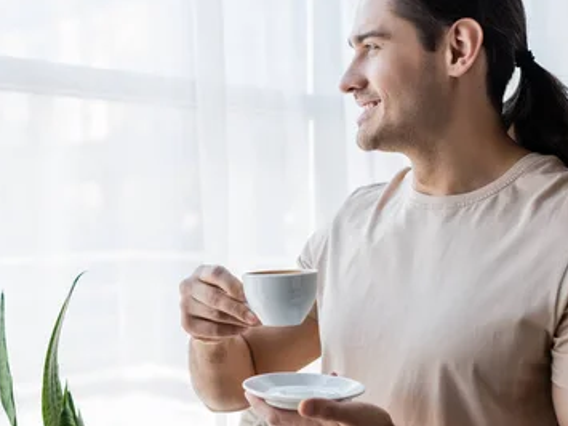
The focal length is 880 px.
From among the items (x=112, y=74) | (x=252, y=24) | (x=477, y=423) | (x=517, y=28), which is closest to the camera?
(x=477, y=423)

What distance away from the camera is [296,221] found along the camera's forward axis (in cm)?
244

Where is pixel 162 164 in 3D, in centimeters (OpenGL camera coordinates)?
(-28, 11, -202)

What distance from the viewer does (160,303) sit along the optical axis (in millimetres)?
2026

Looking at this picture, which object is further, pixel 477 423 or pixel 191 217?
pixel 191 217

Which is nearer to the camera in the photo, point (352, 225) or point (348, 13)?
point (352, 225)

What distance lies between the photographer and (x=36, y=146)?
5.88 ft

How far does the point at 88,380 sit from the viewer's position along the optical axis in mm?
1890

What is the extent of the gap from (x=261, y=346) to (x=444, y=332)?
40 cm

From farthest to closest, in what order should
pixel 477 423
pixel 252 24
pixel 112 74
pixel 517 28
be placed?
pixel 252 24 → pixel 112 74 → pixel 517 28 → pixel 477 423

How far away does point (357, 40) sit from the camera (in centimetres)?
138

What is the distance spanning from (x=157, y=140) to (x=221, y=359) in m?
0.73

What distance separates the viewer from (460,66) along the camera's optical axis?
1.32 m

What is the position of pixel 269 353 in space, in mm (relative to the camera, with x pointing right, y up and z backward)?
(-25, -241, -1502)

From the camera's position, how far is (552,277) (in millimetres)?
1131

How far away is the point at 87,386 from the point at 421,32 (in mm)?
1066

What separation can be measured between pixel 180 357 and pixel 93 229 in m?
0.39

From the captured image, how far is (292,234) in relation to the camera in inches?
95.4

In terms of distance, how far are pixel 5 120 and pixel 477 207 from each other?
97cm

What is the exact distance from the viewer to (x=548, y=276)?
1136 mm

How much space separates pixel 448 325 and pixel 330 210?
136cm

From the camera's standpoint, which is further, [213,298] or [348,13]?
[348,13]

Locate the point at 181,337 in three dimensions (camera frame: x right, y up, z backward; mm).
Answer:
(-241, -292, -2061)
